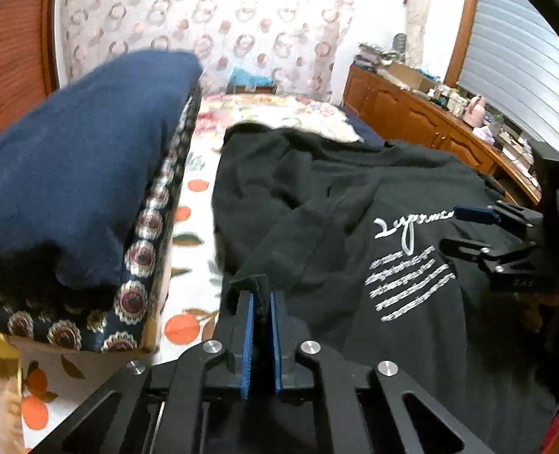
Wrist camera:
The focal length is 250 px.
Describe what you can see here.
A dark garment with white lettering and stripes is spread over a table with a patterned cover, and black gripper parts reach in from the bottom and right. On the left is a chair back with dark blue fabric draped over it. Behind are a patterned curtain and a wooden cabinet with various items on top.

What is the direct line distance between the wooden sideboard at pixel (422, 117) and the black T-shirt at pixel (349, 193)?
1.522 metres

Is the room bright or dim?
The room is brightly lit, with light coming in at the back.

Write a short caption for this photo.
Dark clothing laid out on a patterned tabletop

